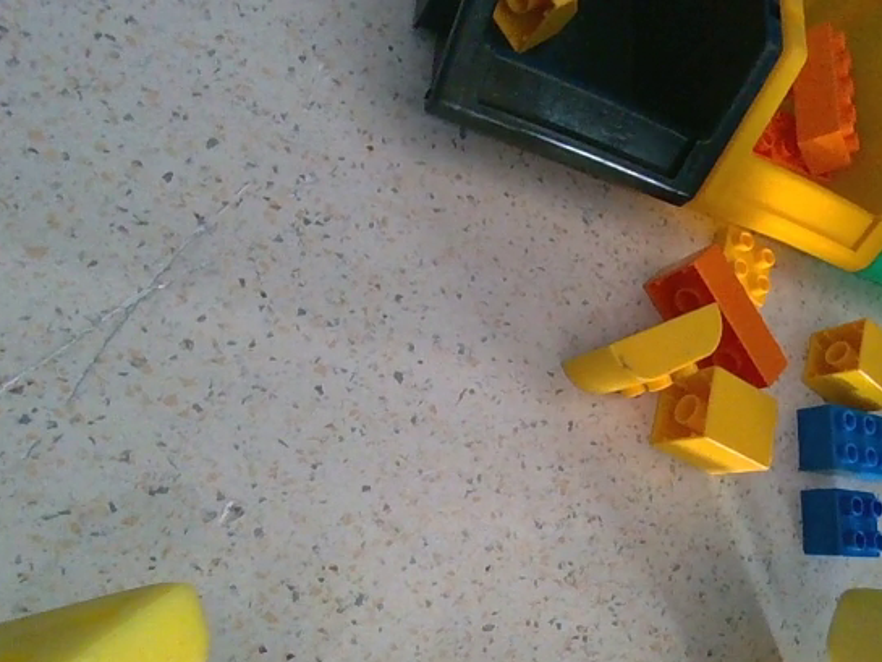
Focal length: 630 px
Toward the black bin at (623, 73), the yellow bin at (842, 219) must move in the image in this vertical direction: up.
Measured against the blue brick at (847, 441), the black bin at (623, 73) falls to the left in the image.
The blue brick at (847, 441) is the target; the vertical direction the orange brick at (824, 109) needs to travel in the image is down.
With respect to the fingertips, the yellow bin at (842, 219) shows up on the right side of the frame.
Since the orange brick at (824, 109) won't move, the black bin at (623, 73) must go to the right in the image to meet it.
